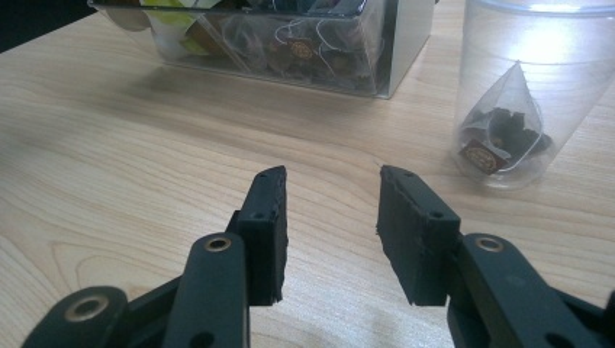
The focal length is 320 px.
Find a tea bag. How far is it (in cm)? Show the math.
Position in the image: (502, 138)
Endpoints: (459, 138), (536, 106)
Size in the image = √((536 − 459)² + (138 − 106)²) = 83 px
Physical size ≈ 4.1 cm
Distance from the camera = focal length × physical size ÷ size in the image = 320 × 4.1 ÷ 83 = 15.8 cm
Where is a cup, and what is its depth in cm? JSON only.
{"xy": [537, 71], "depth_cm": 12.1}
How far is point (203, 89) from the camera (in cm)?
29.7
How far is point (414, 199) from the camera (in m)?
0.080
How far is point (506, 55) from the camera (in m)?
0.124
